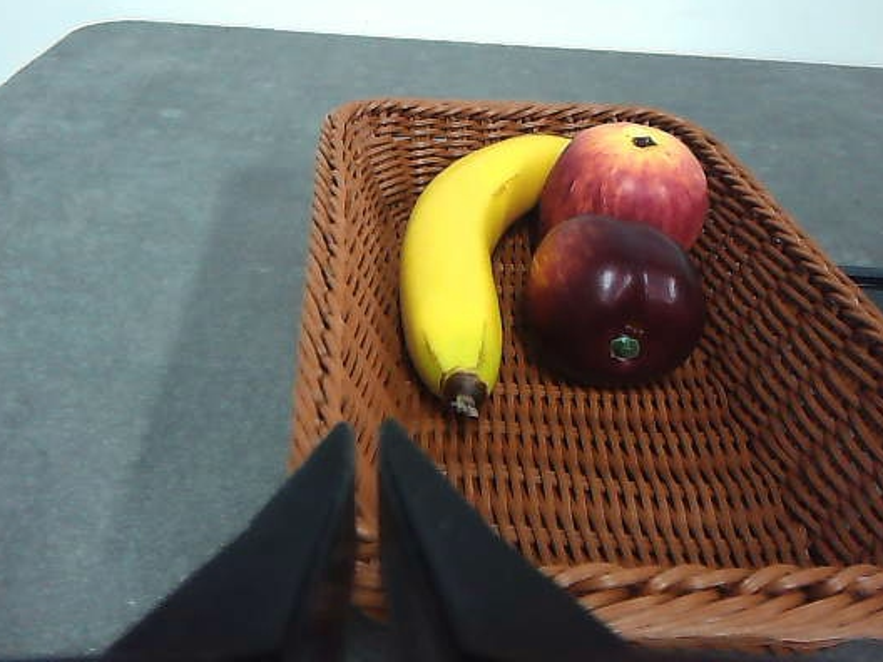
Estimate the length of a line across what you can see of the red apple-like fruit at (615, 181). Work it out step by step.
True size: about 6.4 cm
Edge pixels: (550, 173), (706, 192)
Size in the image = sqrt((706 - 550)^2 + (192 - 173)^2) = 157 px
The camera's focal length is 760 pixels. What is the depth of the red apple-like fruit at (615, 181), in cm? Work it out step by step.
Distance from the camera = focal length * true size / size in the image = 760 * 6.4 / 157 = 31.0 cm
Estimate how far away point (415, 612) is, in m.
0.086
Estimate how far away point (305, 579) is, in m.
0.079
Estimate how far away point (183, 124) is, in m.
0.503
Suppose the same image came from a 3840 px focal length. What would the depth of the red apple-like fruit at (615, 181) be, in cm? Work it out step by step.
Distance from the camera = focal length * true size / size in the image = 3840 * 6.4 / 157 = 156.5 cm
